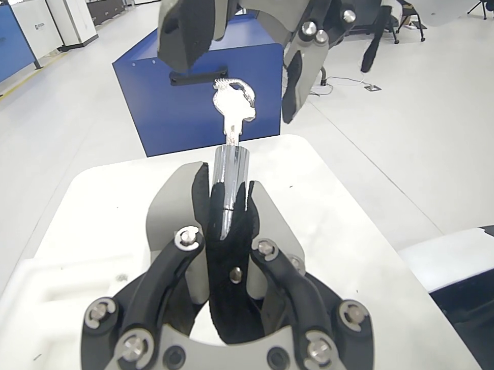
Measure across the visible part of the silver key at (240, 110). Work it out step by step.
Actual size ≈ 2.1 cm
Opposite edges: (220, 112), (255, 110)
Size in pixels = √((255 - 220)² + (112 - 110)²) = 35 px
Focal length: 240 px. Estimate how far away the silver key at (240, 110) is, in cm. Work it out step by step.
Distance from the camera = focal length × actual size / size in pixels = 240 × 2.1 / 35 = 14.4 cm
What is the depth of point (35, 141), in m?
2.118
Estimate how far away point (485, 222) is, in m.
1.102
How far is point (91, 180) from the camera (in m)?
0.585
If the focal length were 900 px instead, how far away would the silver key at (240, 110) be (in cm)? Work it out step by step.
Distance from the camera = focal length × actual size / size in pixels = 900 × 2.1 / 35 = 54.0 cm
